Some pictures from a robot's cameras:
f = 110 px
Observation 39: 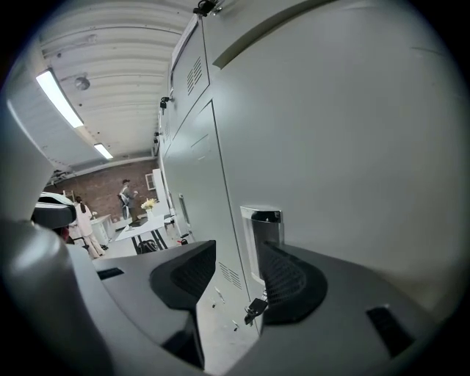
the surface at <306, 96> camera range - 2.2 inches
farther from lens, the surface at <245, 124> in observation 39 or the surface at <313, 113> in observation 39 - the surface at <245, 124> in observation 39
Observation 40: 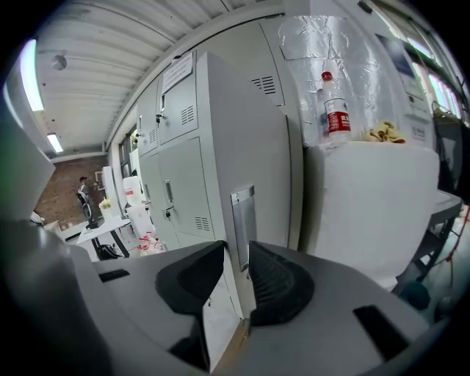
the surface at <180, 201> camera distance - 18.9 inches
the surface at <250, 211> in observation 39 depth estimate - 4.9 inches
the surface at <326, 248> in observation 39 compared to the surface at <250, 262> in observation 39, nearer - the surface at <326, 248> in observation 39
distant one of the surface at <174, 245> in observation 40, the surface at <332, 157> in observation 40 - the surface at <174, 245> in observation 40
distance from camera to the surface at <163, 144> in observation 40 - 18.3 inches
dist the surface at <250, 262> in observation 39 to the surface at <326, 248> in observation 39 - 4.7 inches
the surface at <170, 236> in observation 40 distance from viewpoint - 24.4 inches
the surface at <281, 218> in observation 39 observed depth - 3.7 inches
